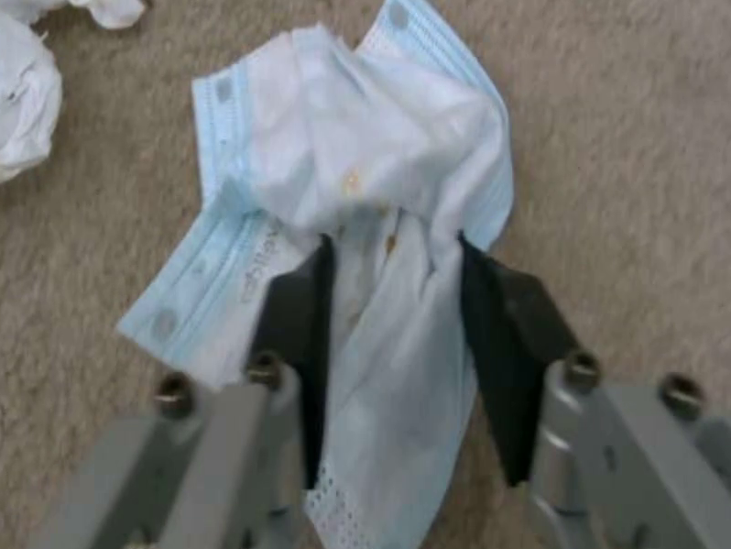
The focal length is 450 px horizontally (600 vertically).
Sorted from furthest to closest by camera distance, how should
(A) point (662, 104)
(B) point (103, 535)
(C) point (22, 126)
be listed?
(A) point (662, 104) > (C) point (22, 126) > (B) point (103, 535)

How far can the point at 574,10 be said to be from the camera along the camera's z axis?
0.159 meters

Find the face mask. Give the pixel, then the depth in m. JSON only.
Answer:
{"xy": [358, 177], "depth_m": 0.116}

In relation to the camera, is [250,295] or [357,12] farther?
[357,12]

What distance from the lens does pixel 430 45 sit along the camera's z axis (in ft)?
0.464

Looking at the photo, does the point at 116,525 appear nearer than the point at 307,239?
Yes

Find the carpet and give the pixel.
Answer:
(652, 131)

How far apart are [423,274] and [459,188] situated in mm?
21

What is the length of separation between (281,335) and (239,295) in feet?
0.120

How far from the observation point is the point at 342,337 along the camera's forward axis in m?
0.120

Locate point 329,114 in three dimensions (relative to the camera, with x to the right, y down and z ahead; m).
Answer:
(-0.010, -0.034, 0.125)

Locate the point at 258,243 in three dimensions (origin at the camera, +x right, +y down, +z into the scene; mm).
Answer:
(-30, -7, 125)

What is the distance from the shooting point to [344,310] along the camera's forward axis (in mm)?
122

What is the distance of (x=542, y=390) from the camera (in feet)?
0.281

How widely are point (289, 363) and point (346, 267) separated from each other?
0.043 meters

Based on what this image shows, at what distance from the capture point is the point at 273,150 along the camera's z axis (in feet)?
0.407

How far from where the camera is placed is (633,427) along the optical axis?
0.222 ft

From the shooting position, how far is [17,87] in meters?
0.124

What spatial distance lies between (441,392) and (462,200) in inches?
1.60
